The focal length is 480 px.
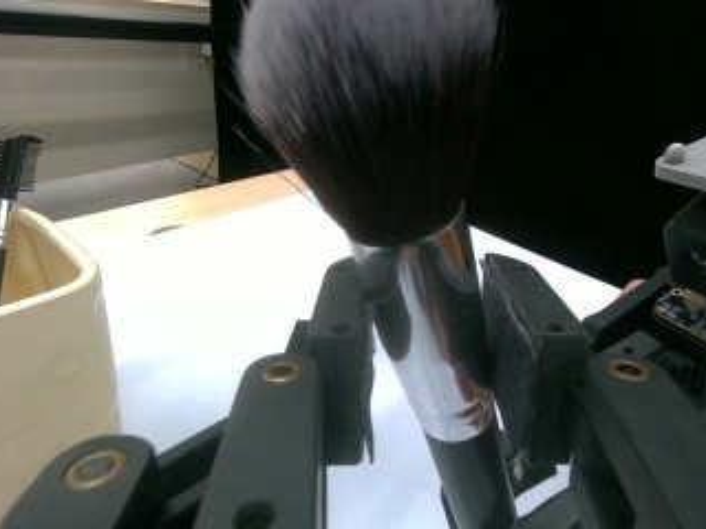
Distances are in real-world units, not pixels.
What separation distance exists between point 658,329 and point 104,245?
427mm

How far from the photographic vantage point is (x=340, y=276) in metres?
0.10

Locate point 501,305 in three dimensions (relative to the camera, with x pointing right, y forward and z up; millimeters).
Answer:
(27, 85, -7)

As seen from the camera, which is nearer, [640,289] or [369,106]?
[369,106]

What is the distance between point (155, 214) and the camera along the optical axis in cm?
49.8

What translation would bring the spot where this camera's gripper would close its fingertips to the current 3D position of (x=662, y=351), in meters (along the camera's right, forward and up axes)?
(0.089, 0.043, -0.022)

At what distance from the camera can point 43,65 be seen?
4.159 ft

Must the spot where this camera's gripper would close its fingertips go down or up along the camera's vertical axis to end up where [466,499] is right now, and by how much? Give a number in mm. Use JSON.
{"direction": "down", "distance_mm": 50}

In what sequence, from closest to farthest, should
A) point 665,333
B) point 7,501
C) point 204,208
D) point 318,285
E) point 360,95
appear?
point 360,95 < point 665,333 < point 7,501 < point 318,285 < point 204,208

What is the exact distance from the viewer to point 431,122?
6.9cm

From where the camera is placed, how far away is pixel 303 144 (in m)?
0.07

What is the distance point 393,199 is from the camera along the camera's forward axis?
0.08 metres

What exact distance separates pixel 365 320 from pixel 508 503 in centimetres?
7.7

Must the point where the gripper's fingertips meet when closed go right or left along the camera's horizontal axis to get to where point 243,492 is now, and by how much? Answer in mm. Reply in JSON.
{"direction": "left", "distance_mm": 28}

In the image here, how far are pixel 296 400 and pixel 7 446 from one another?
0.548ft

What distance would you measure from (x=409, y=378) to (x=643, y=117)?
33.82 inches

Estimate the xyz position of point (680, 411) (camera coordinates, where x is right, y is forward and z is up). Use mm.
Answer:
(42, 58, -19)

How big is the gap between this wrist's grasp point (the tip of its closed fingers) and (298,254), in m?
0.32

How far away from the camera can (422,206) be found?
0.08 metres

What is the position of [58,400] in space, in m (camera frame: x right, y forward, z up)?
(-0.109, 0.183, -0.050)

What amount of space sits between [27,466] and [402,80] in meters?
0.20

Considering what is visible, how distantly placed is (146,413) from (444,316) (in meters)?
0.23

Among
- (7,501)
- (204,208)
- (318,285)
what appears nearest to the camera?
(7,501)

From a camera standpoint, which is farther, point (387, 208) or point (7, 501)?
point (7, 501)

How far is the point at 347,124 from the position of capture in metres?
0.07

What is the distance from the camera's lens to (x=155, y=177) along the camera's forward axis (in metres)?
1.80

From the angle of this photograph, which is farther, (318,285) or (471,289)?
(318,285)
